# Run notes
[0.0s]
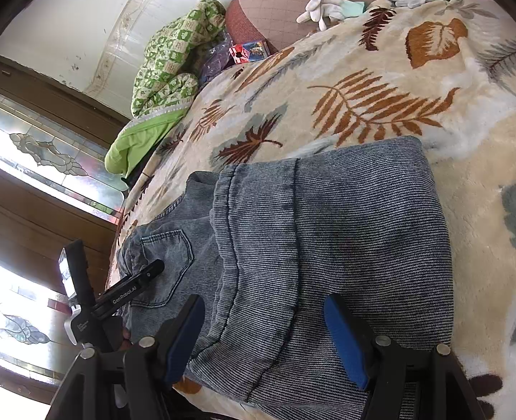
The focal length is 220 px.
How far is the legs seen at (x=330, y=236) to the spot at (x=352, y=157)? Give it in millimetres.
around 51 mm
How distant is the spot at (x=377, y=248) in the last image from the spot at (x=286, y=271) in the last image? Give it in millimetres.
around 54 mm
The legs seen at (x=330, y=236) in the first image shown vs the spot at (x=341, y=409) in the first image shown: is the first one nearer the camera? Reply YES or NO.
NO
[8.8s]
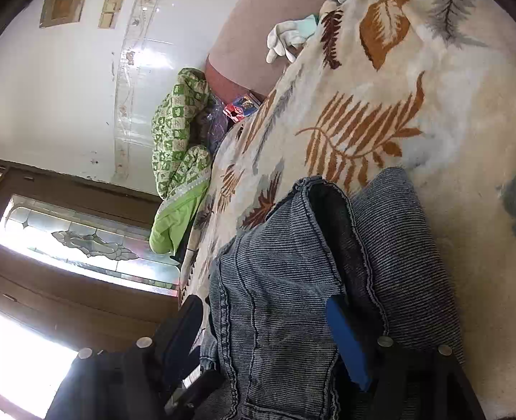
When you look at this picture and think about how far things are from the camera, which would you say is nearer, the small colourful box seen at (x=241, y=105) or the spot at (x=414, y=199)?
the spot at (x=414, y=199)
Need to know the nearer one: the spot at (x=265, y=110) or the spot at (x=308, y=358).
the spot at (x=308, y=358)
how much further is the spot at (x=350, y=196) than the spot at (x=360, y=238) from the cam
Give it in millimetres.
around 47 mm
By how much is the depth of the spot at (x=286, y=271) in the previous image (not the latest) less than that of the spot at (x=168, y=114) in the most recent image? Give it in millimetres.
587 mm
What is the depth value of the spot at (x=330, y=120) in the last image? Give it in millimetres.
around 223 mm
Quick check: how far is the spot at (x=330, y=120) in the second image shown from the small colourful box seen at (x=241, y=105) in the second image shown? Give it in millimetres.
around 419 mm
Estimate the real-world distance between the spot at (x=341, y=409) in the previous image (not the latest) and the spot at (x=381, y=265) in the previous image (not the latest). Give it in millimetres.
around 76 mm
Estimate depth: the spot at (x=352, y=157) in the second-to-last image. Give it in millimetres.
around 126 mm
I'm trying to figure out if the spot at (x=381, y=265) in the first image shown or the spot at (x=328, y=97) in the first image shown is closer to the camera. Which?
the spot at (x=381, y=265) in the first image shown
